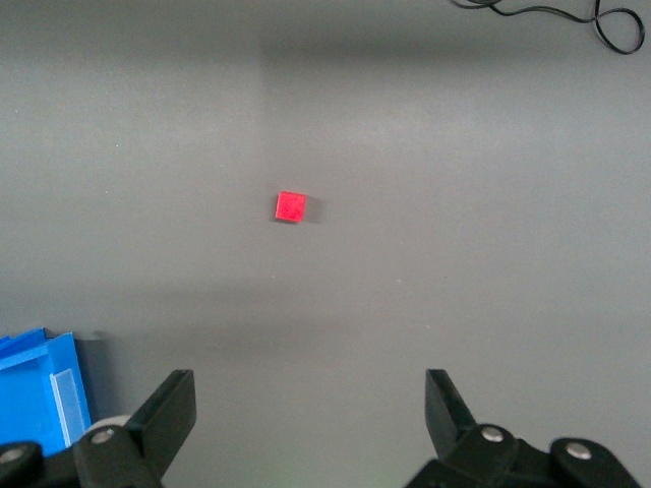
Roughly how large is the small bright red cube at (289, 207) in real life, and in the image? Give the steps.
Physical span: about 3.8 cm
Edge pixels: (288, 219), (292, 193)
Span in the image = sqrt((292 - 288)^2 + (219 - 193)^2) = 26 px
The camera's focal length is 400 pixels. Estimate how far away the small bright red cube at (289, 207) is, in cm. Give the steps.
Distance = focal length * physical span / span in the image = 400 * 3.8 / 26 = 58.5 cm
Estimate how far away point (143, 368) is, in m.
0.621
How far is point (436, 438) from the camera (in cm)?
13.3
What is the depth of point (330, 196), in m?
0.575
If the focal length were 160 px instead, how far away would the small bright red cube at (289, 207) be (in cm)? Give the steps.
Distance = focal length * physical span / span in the image = 160 * 3.8 / 26 = 23.4 cm
